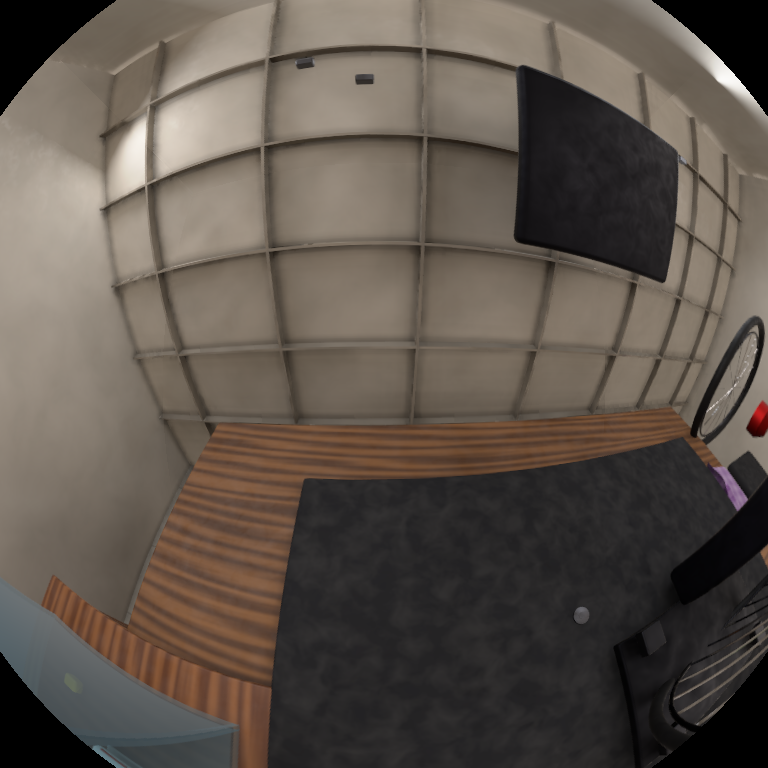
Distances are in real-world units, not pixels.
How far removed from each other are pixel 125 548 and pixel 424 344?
179.3 centimetres

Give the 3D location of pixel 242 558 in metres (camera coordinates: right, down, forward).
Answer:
(-0.310, 0.382, 0.481)

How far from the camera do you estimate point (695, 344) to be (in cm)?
110.4

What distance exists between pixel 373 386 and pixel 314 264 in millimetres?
578

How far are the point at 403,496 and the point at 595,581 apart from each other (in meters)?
0.511

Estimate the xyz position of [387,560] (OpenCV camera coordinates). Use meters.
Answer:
(0.007, 0.356, 0.492)

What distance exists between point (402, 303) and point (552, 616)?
106.6cm

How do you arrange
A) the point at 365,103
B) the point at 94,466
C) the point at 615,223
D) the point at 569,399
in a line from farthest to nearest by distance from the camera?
the point at 569,399
the point at 94,466
the point at 365,103
the point at 615,223

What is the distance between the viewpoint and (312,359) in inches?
45.92

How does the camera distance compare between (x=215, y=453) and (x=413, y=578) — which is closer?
(x=413, y=578)

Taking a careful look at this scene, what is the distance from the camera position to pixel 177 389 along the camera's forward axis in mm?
1229

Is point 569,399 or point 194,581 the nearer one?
point 194,581

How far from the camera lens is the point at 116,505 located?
0.839 meters

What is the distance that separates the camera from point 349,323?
1085mm

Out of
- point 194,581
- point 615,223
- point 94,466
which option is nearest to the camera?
point 194,581

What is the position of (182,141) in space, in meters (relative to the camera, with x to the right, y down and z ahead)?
(-0.793, -0.954, 0.603)

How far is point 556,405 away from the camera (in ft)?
4.415

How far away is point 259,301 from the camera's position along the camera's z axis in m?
1.016

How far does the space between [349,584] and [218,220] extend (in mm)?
1217

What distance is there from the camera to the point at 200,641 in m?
0.297

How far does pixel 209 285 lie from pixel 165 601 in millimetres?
1098

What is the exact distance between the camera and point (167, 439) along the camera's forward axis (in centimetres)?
134.5

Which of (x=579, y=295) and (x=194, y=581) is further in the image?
(x=579, y=295)
